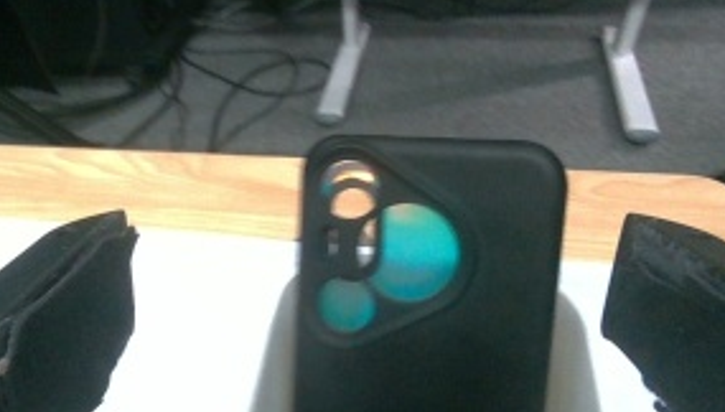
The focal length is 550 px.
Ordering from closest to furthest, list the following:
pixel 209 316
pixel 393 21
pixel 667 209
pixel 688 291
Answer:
pixel 688 291 → pixel 209 316 → pixel 667 209 → pixel 393 21

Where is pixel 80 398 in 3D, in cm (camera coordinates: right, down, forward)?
(-3.9, 2.7, 7.3)

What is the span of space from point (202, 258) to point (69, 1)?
1.252m

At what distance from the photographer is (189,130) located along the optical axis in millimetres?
1465

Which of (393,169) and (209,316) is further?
(209,316)

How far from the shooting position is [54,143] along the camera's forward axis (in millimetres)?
1378

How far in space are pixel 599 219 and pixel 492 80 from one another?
129.6 cm

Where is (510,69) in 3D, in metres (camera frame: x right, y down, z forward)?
(0.411, -0.383, 1.602)

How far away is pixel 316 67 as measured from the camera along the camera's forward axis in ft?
5.414

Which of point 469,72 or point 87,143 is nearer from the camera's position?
point 87,143

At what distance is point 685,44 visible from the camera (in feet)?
5.444

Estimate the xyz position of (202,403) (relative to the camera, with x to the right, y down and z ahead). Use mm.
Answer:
(-74, 91, 249)

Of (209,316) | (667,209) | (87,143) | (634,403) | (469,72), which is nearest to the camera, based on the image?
(634,403)

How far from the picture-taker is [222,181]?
1.275 ft

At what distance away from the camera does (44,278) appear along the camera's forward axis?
69 millimetres

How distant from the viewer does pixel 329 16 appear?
1.854 m

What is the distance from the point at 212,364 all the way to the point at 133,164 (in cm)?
20.6

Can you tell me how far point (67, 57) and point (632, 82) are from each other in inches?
57.11

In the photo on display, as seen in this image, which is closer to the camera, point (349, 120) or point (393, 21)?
point (349, 120)

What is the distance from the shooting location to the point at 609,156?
53.01 inches

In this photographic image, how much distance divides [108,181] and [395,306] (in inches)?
12.03

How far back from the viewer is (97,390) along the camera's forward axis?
78mm

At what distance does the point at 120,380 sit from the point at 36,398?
0.218 meters
